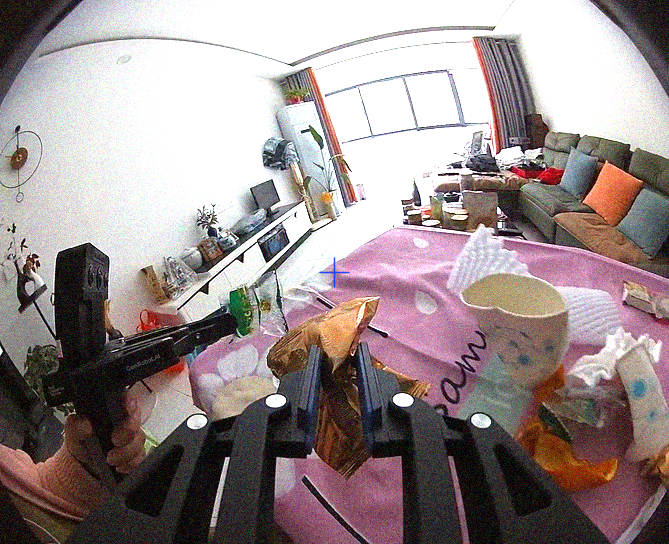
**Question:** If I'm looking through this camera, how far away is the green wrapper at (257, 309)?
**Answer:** It's about 19.8 centimeters away.

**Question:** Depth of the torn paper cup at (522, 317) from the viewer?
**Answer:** The camera is 11.5 centimeters from the torn paper cup at (522, 317).

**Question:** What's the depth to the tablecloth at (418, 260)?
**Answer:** Estimated at 35.5 centimeters.

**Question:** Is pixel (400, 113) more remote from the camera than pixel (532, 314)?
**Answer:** yes

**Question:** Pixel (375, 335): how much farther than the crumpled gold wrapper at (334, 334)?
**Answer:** 12.6 centimeters more distance.

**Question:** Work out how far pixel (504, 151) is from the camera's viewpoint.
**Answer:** 216.3 centimeters from the camera.

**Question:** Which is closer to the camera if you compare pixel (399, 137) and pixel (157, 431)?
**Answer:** That's pixel (157, 431).

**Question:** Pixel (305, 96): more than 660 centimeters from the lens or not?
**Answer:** no

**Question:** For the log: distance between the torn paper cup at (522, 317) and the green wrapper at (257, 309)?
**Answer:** Straight line: 18.6 centimeters.

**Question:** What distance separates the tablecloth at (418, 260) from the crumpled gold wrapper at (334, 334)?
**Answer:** Just about 26.8 centimeters.

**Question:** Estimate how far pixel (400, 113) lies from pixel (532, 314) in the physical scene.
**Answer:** Around 515.0 centimeters.

